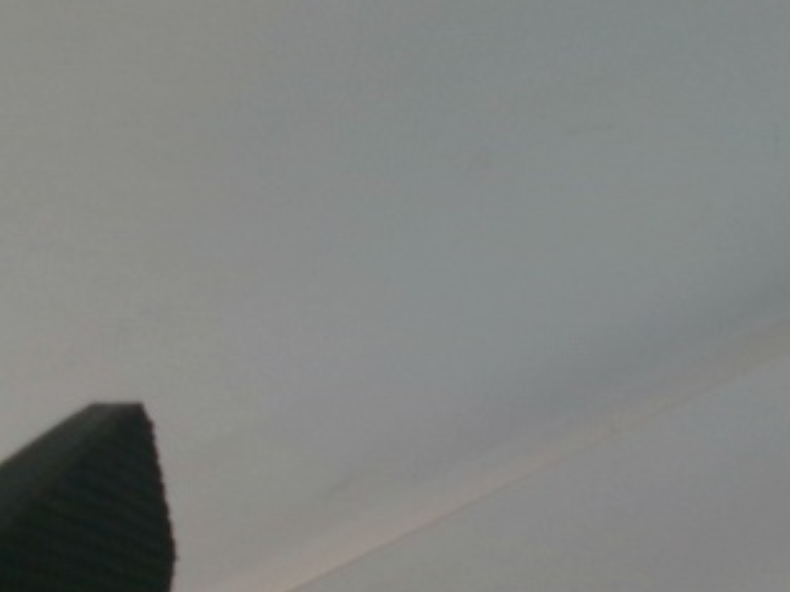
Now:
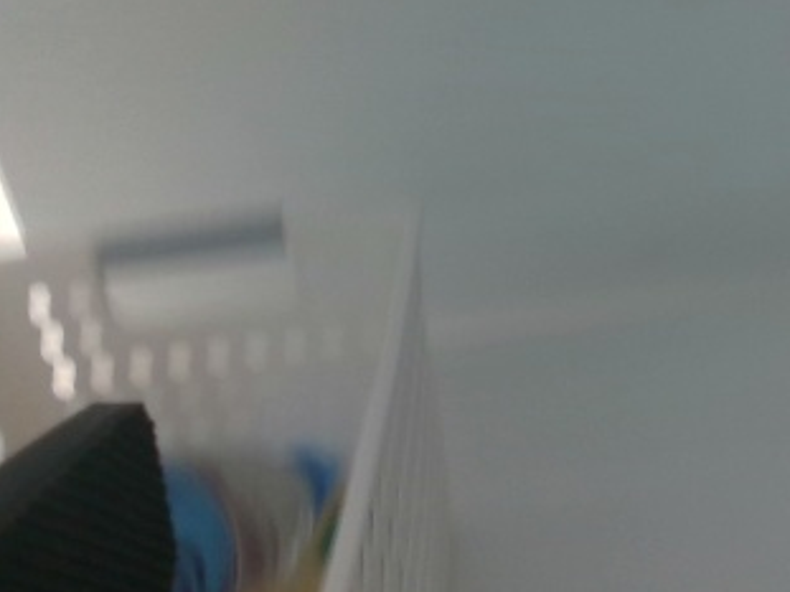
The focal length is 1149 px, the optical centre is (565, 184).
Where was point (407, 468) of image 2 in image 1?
out of view
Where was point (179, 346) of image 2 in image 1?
out of view
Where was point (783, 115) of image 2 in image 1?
[428, 315]
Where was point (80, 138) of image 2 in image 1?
out of view
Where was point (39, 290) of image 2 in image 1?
out of view
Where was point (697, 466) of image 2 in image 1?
out of view
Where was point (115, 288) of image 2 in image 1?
out of view
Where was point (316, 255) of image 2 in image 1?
out of view
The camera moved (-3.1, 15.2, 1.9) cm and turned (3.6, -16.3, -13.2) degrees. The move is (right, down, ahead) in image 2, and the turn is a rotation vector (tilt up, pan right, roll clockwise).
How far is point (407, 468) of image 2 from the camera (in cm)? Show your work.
Same point in image 1: out of view, so can't triangulate
Depth: about 35.9 cm
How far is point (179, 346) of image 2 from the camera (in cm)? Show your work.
Same point in image 1: out of view, so can't triangulate
Depth: about 45.7 cm
